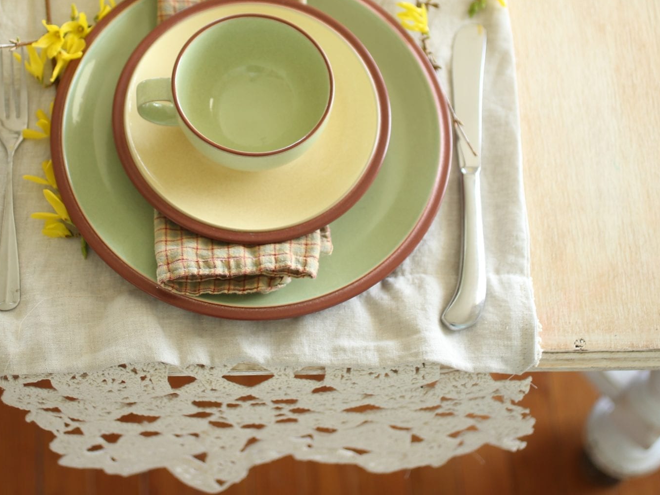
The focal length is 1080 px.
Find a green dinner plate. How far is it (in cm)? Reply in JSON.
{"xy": [352, 233], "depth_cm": 74.6}
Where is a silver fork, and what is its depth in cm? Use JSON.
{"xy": [11, 142], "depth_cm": 79.0}
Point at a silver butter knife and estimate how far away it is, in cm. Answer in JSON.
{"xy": [469, 169], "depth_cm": 78.7}
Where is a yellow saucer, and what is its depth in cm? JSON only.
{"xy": [279, 185], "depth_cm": 72.8}
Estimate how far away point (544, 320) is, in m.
0.770
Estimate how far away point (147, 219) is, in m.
0.742
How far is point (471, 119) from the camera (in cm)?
80.1
